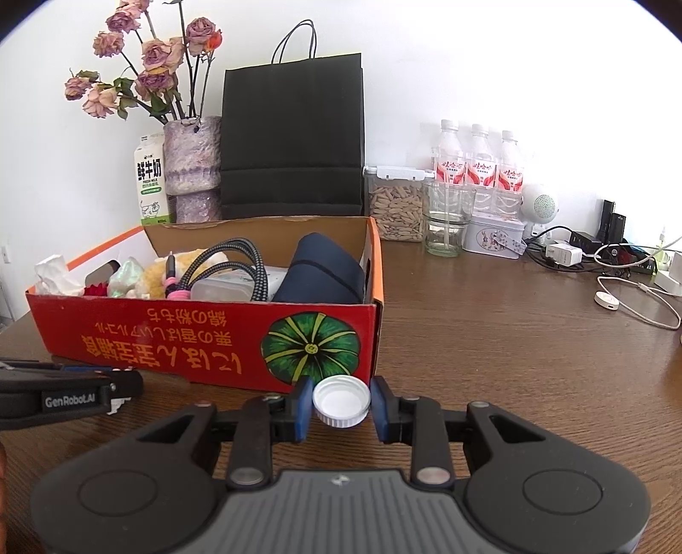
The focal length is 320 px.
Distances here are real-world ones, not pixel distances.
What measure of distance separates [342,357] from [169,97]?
1.921 ft

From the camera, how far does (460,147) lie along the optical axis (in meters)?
0.508

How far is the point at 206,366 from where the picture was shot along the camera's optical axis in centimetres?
20.2

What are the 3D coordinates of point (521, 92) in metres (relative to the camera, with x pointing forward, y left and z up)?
(0.459, -0.367, 0.441)

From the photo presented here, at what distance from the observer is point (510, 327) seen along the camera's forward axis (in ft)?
0.941

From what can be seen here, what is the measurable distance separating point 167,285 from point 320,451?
17.2 cm

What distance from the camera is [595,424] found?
165mm

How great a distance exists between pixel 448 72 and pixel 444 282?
0.447 meters

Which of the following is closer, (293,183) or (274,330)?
(274,330)

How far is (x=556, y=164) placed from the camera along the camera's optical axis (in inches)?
20.23

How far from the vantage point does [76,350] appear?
8.38 inches

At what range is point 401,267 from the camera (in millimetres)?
430

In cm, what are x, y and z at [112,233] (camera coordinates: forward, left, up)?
(72.1, 66.1, 21.4)

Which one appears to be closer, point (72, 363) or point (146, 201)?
point (72, 363)

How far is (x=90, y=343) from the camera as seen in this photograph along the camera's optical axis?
0.204 metres

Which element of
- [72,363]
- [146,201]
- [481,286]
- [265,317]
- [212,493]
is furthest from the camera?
[146,201]

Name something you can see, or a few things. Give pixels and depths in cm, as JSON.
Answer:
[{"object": "brown wooden tabletop", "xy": [490, 341], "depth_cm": 26.6}, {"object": "printed green pumpkin", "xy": [310, 347], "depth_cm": 18.6}, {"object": "dark blue pouch", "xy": [324, 273], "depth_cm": 24.4}, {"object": "white bottle cap", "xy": [341, 401], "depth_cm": 12.2}]

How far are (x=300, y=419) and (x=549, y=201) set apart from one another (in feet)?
2.057
